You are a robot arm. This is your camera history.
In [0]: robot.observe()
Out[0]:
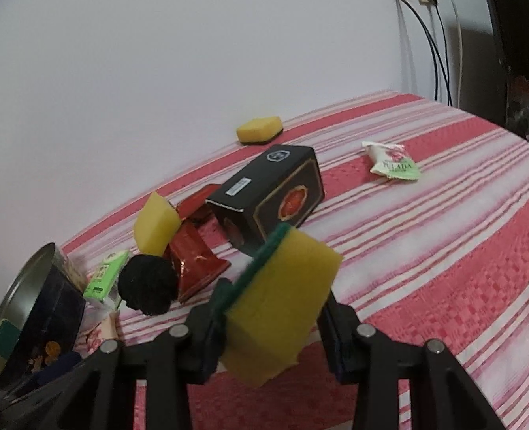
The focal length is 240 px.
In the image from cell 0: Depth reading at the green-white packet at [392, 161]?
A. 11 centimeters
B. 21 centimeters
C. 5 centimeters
B
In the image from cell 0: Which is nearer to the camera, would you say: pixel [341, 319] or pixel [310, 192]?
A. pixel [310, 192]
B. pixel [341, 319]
B
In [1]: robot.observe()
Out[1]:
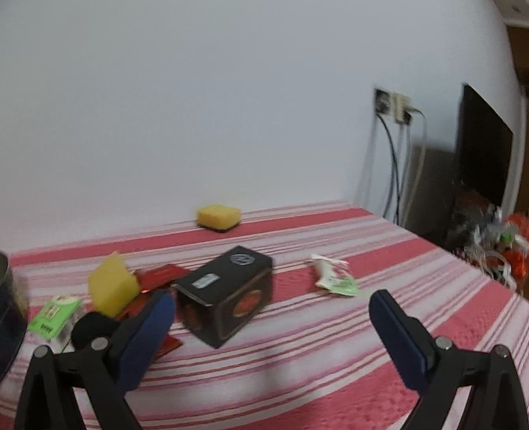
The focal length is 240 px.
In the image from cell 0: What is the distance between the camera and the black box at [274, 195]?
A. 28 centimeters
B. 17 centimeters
B
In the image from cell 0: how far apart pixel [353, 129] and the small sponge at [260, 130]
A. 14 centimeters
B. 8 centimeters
A
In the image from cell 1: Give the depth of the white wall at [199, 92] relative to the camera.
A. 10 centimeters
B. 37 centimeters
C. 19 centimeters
B
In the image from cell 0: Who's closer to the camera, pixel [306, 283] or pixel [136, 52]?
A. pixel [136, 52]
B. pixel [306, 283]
B
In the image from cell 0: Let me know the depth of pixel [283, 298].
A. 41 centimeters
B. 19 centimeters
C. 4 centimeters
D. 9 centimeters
D
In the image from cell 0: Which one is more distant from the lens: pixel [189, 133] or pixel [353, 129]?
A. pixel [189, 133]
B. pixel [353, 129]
A
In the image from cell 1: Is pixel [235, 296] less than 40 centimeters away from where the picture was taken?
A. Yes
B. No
A
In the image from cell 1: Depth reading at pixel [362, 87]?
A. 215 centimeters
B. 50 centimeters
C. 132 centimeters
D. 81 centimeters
B
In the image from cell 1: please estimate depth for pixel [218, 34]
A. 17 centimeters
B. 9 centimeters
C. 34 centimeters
C
